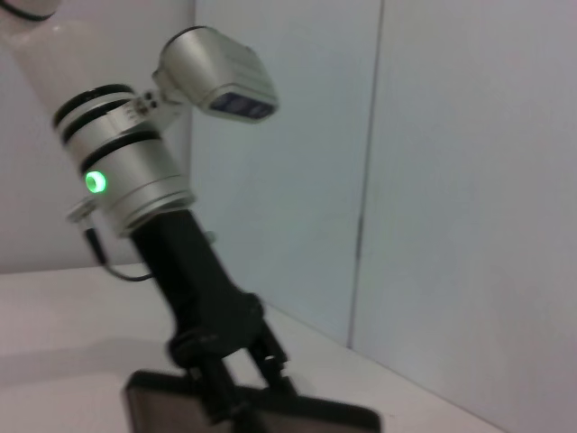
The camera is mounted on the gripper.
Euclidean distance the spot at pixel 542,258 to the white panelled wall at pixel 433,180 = 12 centimetres
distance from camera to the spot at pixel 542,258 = 44 centimetres
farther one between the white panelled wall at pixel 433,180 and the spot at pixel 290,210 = the spot at pixel 290,210
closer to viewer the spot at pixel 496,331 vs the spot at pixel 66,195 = the spot at pixel 496,331
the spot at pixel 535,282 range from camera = 44 centimetres
